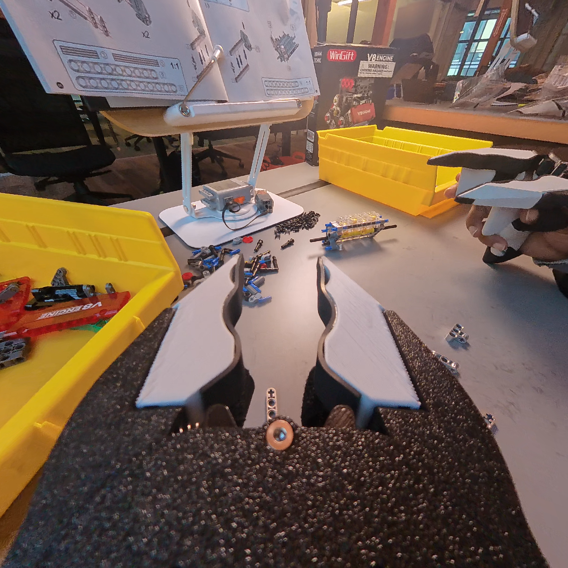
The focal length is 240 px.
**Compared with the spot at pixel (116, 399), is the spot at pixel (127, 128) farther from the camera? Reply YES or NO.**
YES

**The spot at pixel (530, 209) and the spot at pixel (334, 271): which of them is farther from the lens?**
spot at pixel (530, 209)

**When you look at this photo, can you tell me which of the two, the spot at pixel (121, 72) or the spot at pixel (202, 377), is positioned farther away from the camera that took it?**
spot at pixel (121, 72)

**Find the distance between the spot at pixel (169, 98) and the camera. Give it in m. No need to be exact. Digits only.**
0.24

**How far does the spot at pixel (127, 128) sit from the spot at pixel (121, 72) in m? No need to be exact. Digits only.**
0.05

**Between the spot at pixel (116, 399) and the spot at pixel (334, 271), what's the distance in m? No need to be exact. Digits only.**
0.10

